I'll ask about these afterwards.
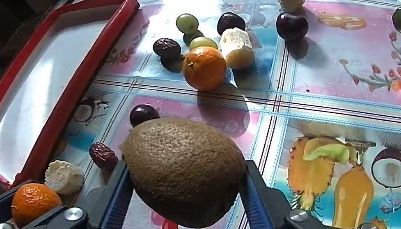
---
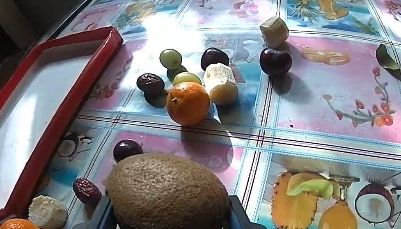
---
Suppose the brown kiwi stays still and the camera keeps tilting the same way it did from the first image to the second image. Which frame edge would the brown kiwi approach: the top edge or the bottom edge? the bottom edge
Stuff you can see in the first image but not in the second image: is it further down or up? down
